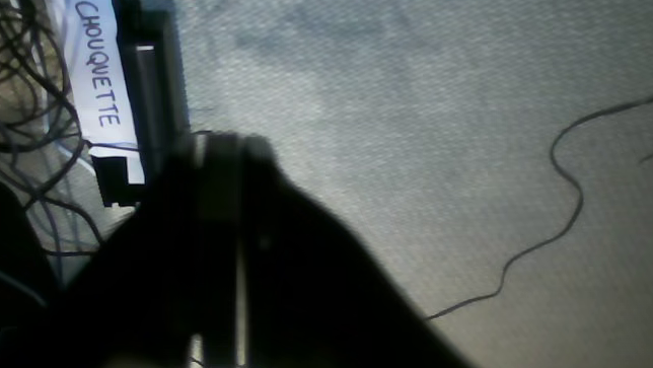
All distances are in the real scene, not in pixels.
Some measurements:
Input: I want to know how far point x=541, y=117 is from point x=626, y=270. No need to be exact.
Output: 31 cm
Input: Report the depth value at point x=282, y=72. No need to be exact.
Output: Roughly 62 cm from the viewpoint.
Input: I want the one farther from the camera, point x=631, y=233 or point x=6, y=179.
Output: It would be point x=631, y=233.
Input: What's the distance from my viewpoint to point x=626, y=270? No need to be exact.
Output: Roughly 87 cm.
Input: Tell me the distance between the camera and point x=206, y=88. No need to be exact.
Output: The depth is 62 cm.
Input: Let me know the depth of point x=541, y=117. No need to be exact.
Output: Roughly 70 cm.
Input: distance from camera to point x=98, y=166? No need to be exact.
Output: That's 61 cm.
